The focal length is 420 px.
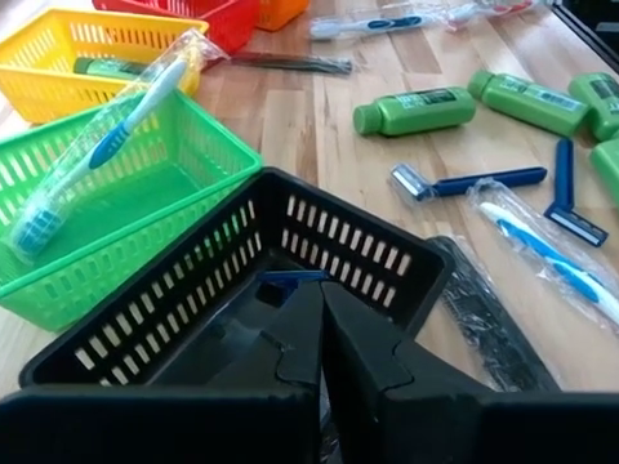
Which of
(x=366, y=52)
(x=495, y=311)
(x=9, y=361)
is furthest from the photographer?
(x=366, y=52)

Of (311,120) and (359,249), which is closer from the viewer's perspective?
(359,249)

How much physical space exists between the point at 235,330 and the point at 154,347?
0.143 ft

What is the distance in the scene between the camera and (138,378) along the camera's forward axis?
0.657 ft

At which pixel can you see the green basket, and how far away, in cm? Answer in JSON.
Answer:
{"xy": [85, 205], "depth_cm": 27.7}

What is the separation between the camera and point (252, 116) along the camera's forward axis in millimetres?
371

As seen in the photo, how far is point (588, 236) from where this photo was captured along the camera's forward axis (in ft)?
0.925

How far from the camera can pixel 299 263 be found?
0.257m

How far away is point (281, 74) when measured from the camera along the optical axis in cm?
42.7

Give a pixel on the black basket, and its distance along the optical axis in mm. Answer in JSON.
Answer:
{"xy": [250, 297], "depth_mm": 242}

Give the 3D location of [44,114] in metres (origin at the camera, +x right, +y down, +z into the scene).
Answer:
(-0.224, -0.100, 0.336)

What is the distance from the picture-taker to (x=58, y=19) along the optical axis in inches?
14.65

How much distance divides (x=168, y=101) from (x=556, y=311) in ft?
0.911

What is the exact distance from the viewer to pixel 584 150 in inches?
14.18

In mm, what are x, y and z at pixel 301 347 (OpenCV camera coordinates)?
(-2, 19, 70)

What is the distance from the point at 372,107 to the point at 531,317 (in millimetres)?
197

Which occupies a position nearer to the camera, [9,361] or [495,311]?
[9,361]

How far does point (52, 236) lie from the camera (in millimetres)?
259

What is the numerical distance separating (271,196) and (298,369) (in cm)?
18.3
